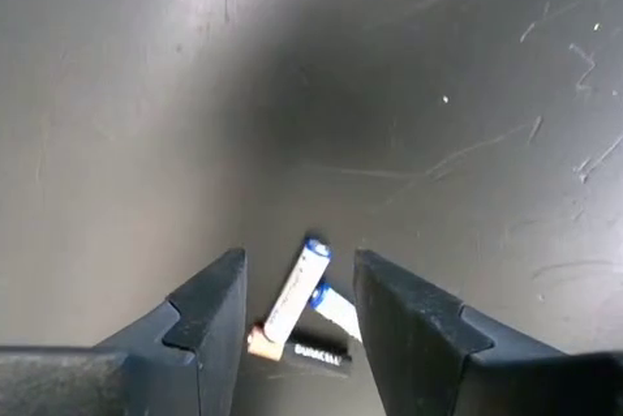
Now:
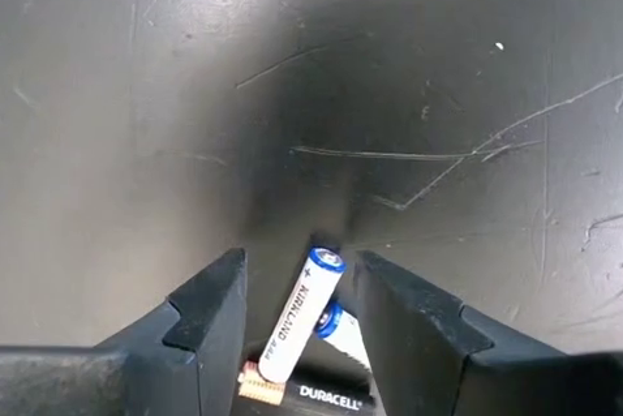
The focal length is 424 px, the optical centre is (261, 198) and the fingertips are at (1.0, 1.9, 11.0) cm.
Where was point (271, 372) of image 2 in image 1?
[274, 334]
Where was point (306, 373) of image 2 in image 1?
[300, 336]
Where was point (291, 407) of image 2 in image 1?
[288, 362]
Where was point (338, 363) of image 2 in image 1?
[325, 328]
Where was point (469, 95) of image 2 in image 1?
[423, 131]
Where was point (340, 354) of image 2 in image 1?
[327, 320]
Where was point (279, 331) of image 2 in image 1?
[281, 302]
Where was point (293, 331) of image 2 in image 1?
[292, 302]
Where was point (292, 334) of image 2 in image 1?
[291, 304]
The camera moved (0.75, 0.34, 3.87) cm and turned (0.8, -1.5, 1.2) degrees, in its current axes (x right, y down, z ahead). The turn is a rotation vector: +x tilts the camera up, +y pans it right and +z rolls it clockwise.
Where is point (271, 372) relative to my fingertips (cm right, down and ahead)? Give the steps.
Match in image 1: (274, 334)
Lens distortion: small
With the camera's turn undone = (274, 334) rotated by (-0.8, 1.5, -1.2) degrees = (288, 340)
Parallax in y = 340 − 372 = -32 px
Pixels from centre = 340 − 198 = 142 px
Depth = (focal length × move down − pixels from centre × move ahead) / parallax = (424 × 0.34 − 142 × 3.87) / (-32) = (144.16 − 549.54) / (-32) = -405.38 / (-32) = 12.7 cm
Right of the camera = (x − centre x) × depth / focal length = (271 − 261) × 12.7 / 424 = 0.3 cm
Down from the camera = (y − centre y) × depth / focal length = (372 − 198) × 12.7 / 424 = 5.2 cm
Offset = (right, down, depth) − fingertips = (0.3, 5.2, 12.7) − (1.0, 1.9, 11.0) = (-0.7, 3.3, 1.7) cm
Between the fingers? no
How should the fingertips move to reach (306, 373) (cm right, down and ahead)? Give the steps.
Match in image 1: (300, 336)
Lens distortion: small
With the camera's turn undone = (300, 336) rotated by (-0.8, 1.5, -1.2) degrees = (314, 342)
Parallax in y = 342 − 373 = -31 px
Pixels from centre = 342 − 198 = 144 px
Depth = (focal length × move down − pixels from centre × move ahead) / parallax = (424 × 0.34 − 144 × 3.87) / (-31) = (144.16 − 557.28) / (-31) = -413.12 / (-31) = 13.3 cm
Right of the camera = (x − centre x) × depth / focal length = (306 − 261) × 13.3 / 424 = 1.4 cm
Down from the camera = (y − centre y) × depth / focal length = (373 − 198) × 13.3 / 424 = 5.5 cm
Offset = (right, down, depth) − fingertips = (1.4, 5.5, 13.3) − (1.0, 1.9, 11.0) = (0.4, 3.6, 2.3) cm
Between the fingers? no
